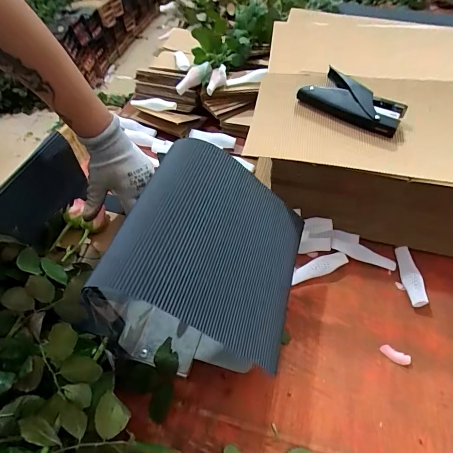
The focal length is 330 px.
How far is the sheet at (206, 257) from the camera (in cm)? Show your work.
Edges: (250, 171), (135, 360)
Real size ≈ 30.1 cm
Size in pixels = √((250 − 135)² + (360 − 171)²) = 221 px
Distance = focal length × real size ÷ size in pixels = 330 × 30.1 ÷ 221 = 44.9 cm
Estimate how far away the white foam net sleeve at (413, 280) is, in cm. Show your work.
Edges: (401, 246), (421, 307)
Real size ≈ 9.5 cm
Size in pixels = √((421 − 401)² + (307 − 246)²) = 64 px
Distance = focal length × real size ÷ size in pixels = 330 × 9.5 ÷ 64 = 49.0 cm
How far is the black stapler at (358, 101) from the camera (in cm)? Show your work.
Edges: (304, 85), (396, 131)
Real size ≈ 15.6 cm
Size in pixels = √((396 − 304)² + (131 − 85)²) = 103 px
Distance = focal length × real size ÷ size in pixels = 330 × 15.6 ÷ 103 = 50.0 cm
